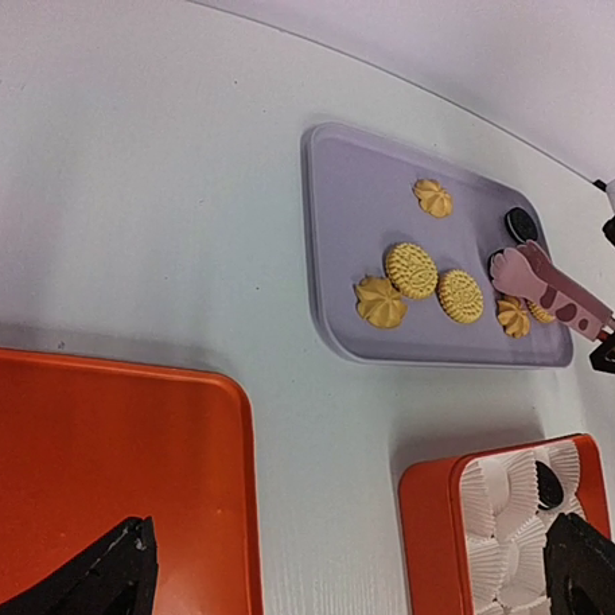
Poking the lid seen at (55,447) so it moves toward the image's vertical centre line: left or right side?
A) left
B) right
A
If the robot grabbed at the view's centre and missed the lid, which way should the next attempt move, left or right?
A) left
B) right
A
